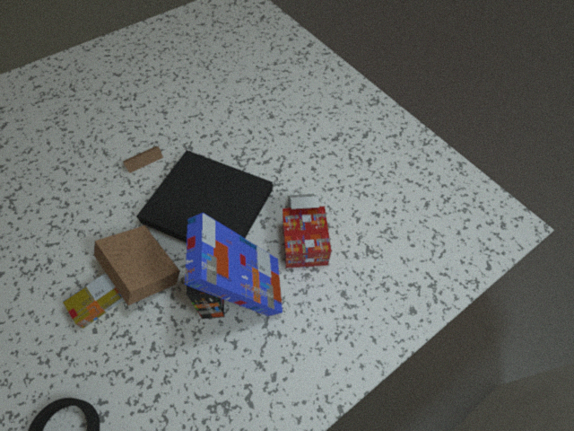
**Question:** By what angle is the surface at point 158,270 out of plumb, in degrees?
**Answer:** 63

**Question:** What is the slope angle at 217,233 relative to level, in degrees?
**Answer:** 59

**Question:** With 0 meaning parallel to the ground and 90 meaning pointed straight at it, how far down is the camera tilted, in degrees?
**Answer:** 59

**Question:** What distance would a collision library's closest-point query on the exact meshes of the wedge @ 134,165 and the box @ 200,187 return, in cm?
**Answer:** 5

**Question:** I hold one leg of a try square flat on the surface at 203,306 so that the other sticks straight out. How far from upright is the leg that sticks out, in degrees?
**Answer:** 90

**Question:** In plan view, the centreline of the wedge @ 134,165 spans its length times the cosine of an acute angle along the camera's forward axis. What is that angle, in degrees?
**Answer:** 55

